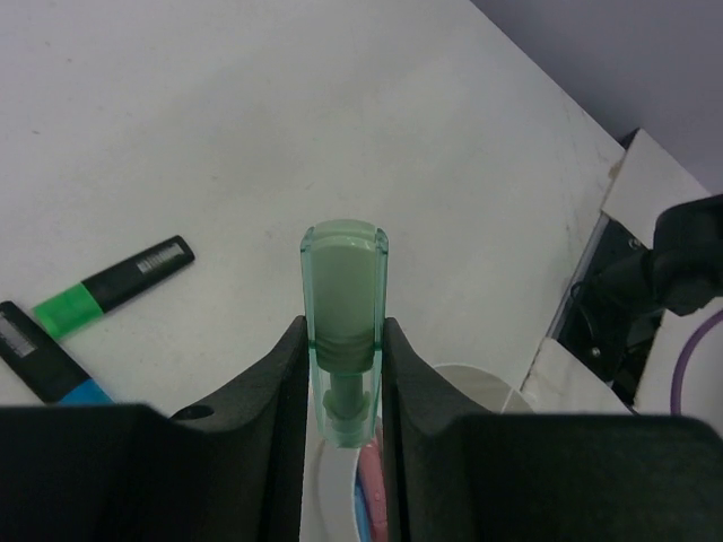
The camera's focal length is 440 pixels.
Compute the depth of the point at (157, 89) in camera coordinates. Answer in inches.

around 14.8 in

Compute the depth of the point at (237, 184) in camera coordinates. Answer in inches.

around 14.8 in

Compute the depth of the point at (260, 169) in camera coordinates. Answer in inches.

around 15.3 in

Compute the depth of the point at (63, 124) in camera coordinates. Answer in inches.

around 13.2 in

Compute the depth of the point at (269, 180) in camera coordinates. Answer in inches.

around 15.3 in

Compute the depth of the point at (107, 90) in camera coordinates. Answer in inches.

around 14.1 in

